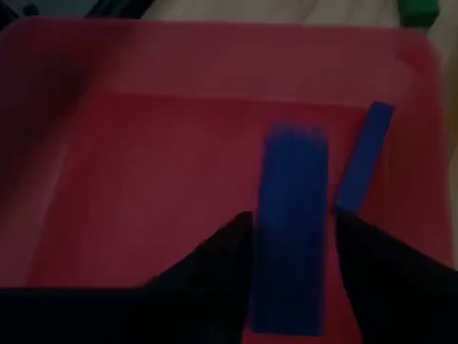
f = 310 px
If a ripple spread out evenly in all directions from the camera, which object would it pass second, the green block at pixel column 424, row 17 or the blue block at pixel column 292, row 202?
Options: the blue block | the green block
the green block
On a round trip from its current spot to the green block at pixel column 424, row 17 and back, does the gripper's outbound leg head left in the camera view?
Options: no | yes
no
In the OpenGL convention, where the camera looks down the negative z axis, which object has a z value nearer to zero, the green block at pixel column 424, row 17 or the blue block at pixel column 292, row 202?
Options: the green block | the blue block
the blue block
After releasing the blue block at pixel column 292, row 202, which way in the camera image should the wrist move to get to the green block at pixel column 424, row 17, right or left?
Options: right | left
right
